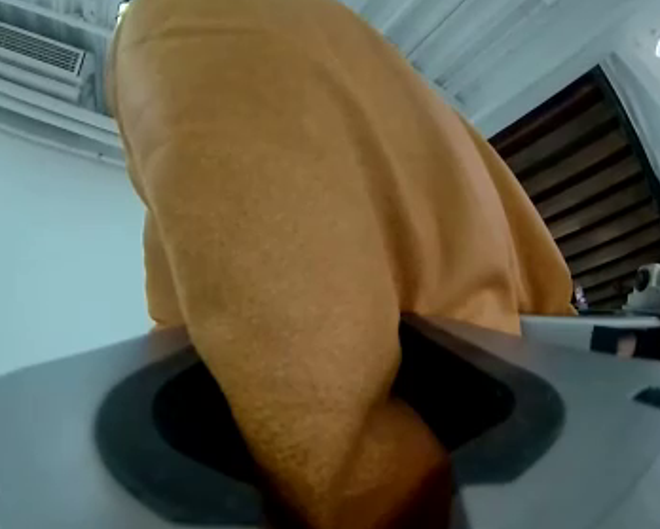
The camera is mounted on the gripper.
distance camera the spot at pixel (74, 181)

I'd estimate 167.8 centimetres.

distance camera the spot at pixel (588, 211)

I'd estimate 203.8 centimetres.

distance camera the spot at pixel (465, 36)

I'd estimate 126.6 centimetres.

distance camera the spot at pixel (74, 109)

I'd estimate 134.2 centimetres.

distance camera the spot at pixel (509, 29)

I'd estimate 117.4 centimetres.

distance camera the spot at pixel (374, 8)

I'd estimate 111.8 centimetres.

